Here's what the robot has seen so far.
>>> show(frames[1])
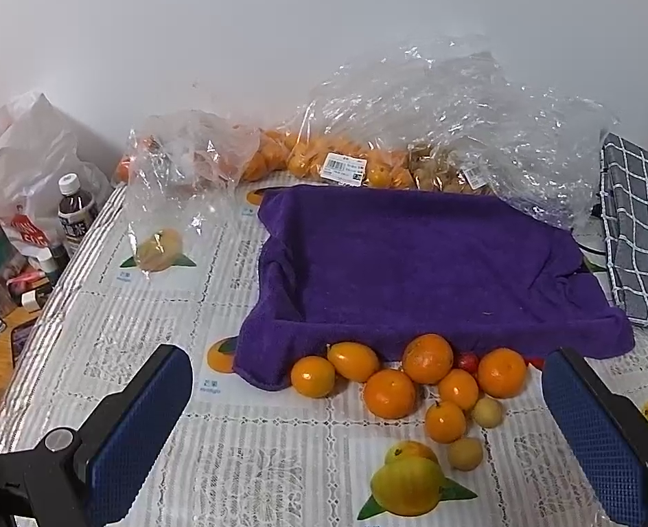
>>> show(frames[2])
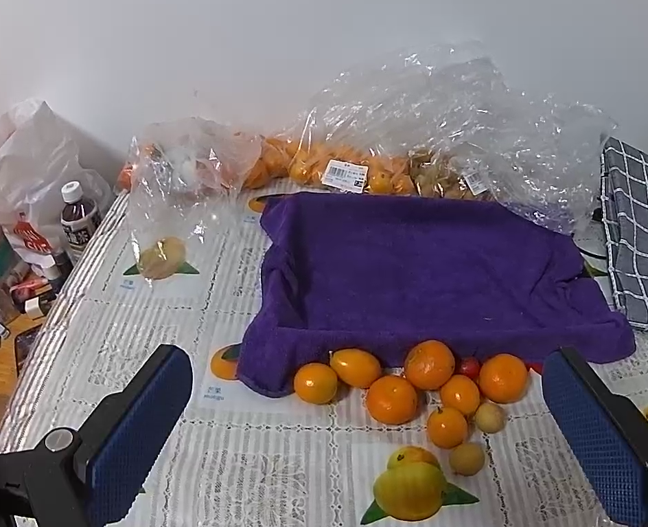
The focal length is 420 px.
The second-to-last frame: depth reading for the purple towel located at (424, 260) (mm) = 452
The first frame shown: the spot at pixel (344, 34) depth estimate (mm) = 537
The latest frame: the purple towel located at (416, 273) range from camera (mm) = 447
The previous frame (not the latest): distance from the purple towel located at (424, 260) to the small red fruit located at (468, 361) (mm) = 147
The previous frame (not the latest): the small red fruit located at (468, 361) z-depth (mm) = 334
